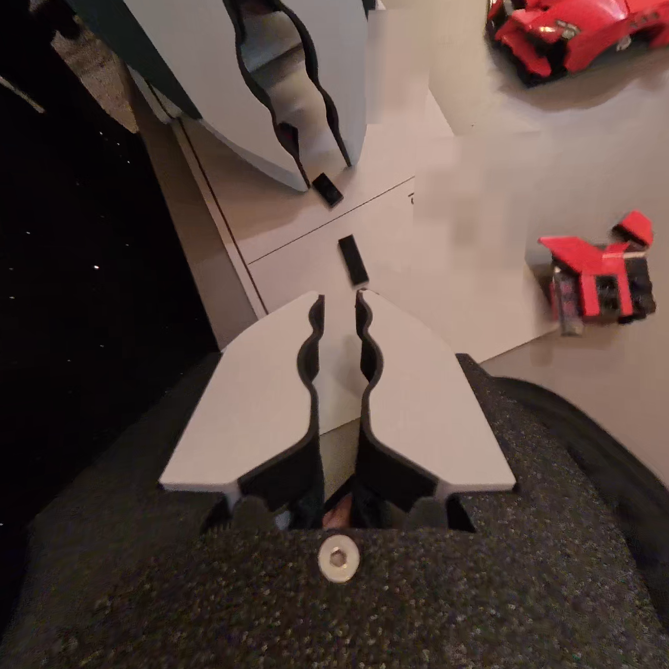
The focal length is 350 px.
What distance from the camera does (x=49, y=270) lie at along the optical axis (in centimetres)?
19.5

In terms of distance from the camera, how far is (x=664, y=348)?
0.470 ft

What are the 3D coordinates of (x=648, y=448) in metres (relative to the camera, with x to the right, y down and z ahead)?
(0.132, 0.047, 0.144)

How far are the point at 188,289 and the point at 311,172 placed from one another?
0.318 ft

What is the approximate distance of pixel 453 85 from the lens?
161mm

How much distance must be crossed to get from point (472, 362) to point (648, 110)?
0.516 feet

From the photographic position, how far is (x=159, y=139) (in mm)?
191

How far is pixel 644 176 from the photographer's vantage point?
14.5 cm

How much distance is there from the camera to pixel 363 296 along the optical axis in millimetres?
120

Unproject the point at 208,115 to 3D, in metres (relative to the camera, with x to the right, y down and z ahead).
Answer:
(-0.047, -0.082, 0.127)

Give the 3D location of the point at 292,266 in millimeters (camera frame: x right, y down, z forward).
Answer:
(-21, -36, 175)

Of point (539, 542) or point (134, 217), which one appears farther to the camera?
point (134, 217)

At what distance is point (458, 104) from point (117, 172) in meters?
0.20

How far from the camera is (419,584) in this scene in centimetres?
4.9

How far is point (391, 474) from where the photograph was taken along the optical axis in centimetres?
7.1

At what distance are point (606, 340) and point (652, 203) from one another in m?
0.06

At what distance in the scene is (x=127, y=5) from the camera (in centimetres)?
10.0

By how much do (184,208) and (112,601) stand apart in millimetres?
181

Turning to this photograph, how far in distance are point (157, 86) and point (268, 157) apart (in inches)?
1.75
